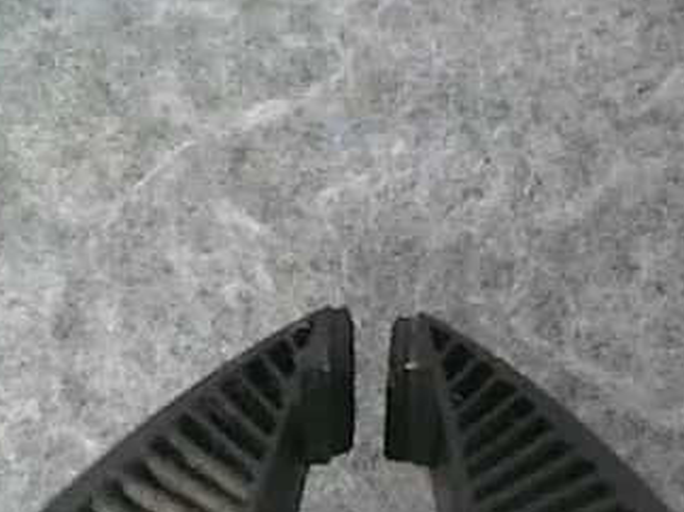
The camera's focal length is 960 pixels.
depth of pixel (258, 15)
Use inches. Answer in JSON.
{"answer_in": 5.5}
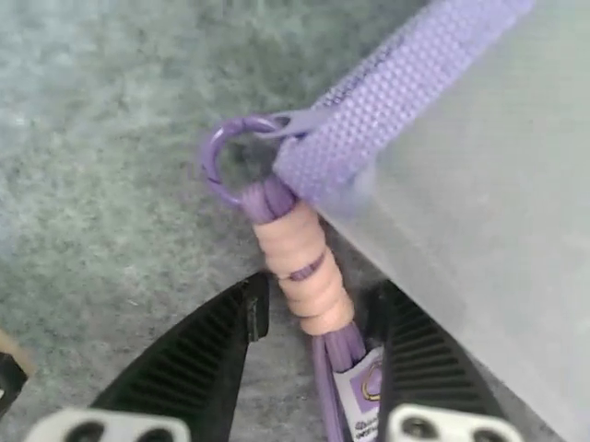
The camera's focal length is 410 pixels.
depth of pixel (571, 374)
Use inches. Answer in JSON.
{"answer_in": 5.2}
